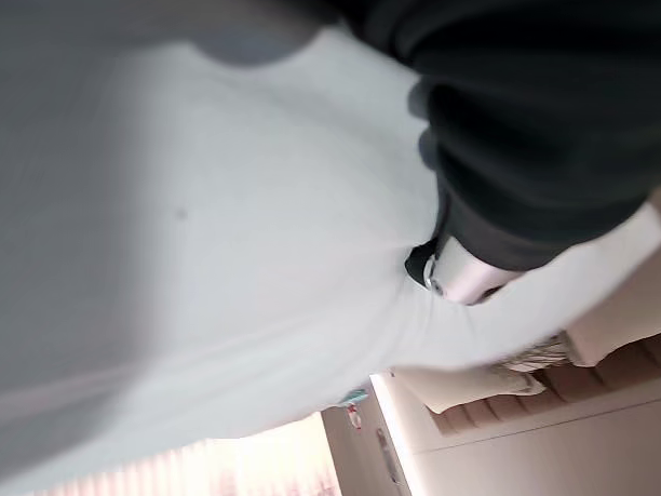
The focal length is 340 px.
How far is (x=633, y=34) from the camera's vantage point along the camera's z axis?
57 mm

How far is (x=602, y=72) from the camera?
8.1 centimetres

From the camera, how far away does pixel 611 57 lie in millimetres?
63

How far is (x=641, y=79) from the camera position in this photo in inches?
2.99

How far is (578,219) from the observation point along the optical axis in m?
0.11

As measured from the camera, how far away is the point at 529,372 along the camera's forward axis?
0.97m

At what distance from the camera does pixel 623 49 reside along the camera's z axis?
0.196ft
